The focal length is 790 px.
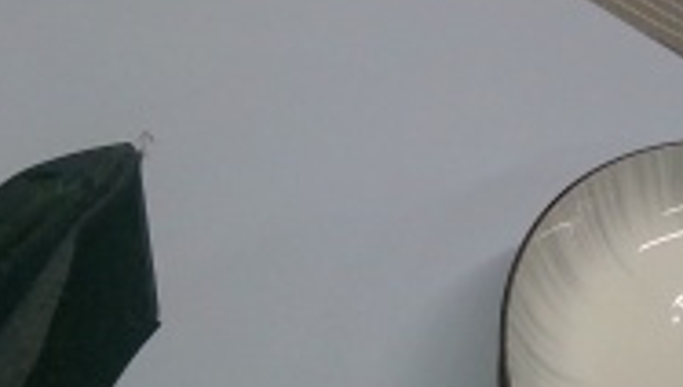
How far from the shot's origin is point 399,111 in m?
0.326

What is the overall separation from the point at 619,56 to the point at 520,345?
211 millimetres

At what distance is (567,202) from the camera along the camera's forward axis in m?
0.224

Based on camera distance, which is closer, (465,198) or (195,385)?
(195,385)

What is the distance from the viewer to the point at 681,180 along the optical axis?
0.246m

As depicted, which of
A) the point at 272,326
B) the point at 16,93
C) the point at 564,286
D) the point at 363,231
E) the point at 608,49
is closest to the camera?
the point at 564,286

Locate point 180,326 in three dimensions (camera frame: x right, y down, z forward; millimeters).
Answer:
(-46, 39, 247)

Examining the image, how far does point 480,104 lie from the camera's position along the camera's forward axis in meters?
0.330

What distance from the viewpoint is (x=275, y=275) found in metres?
0.262

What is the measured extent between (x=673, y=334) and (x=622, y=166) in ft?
0.173

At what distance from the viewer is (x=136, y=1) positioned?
15.06 inches

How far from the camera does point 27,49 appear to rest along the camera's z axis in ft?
1.154

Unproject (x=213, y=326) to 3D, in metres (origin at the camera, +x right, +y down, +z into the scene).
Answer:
(-0.037, 0.039, 0.247)

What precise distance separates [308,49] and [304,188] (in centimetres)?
9.1

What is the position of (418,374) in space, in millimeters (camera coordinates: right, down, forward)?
(23, 53, 235)

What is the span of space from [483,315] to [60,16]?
0.241m

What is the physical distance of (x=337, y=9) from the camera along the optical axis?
1.256 feet

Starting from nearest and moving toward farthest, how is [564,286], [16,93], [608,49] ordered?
[564,286]
[16,93]
[608,49]

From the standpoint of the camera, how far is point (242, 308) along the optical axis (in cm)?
25.2

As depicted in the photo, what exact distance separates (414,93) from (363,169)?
0.176 feet

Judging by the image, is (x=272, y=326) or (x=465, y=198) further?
(x=465, y=198)
